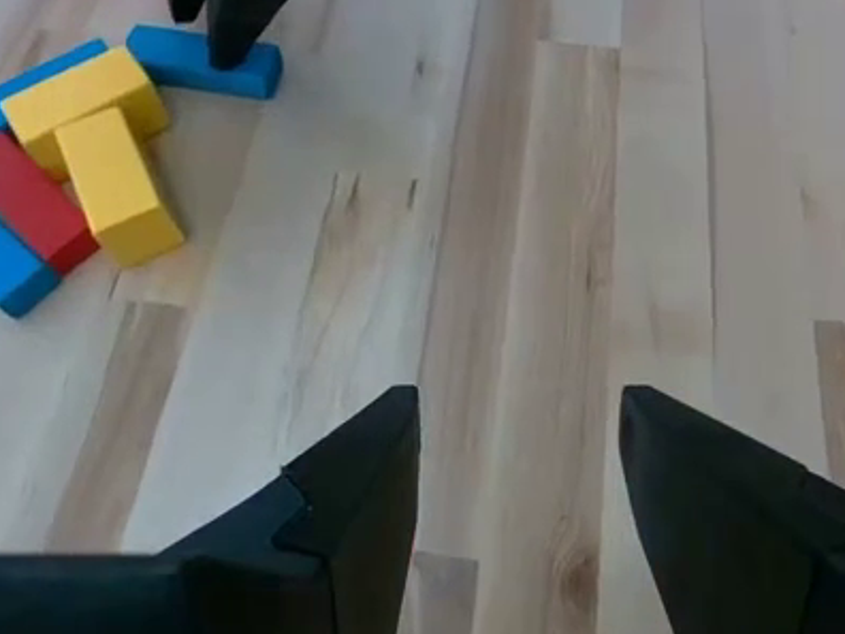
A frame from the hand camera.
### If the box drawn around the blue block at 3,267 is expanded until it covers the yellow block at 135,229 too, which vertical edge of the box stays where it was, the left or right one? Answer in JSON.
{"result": "left"}

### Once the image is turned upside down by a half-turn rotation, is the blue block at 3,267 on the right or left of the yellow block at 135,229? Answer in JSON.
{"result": "right"}

